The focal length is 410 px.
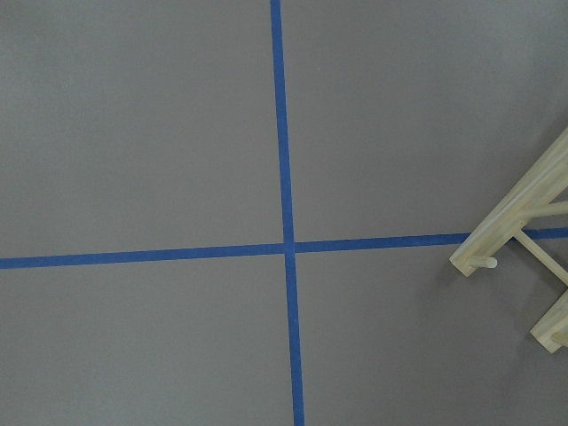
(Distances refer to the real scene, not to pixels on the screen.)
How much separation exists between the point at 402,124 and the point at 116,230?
29.2 cm

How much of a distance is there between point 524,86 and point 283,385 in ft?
1.20

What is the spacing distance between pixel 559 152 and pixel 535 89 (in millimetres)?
70

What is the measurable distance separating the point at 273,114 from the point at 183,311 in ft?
0.68

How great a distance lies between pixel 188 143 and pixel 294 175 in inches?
4.20

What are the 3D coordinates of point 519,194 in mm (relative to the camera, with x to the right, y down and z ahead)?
(209, -18, 364)

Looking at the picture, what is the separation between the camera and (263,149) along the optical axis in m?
0.40

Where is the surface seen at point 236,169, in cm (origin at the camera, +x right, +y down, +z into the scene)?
(-4.6, -4.4, 39.6)

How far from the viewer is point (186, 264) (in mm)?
395

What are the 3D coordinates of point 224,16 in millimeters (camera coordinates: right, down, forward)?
(-57, -193, 401)

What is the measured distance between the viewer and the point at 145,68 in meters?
0.40

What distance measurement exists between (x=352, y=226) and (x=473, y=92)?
172 mm

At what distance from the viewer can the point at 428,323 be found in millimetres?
386

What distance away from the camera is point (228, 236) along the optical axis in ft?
1.29

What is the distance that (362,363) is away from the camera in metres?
0.39

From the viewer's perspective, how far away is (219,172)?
15.61 inches

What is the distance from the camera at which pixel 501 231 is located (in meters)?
0.37

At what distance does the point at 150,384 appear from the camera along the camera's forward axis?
0.39 m
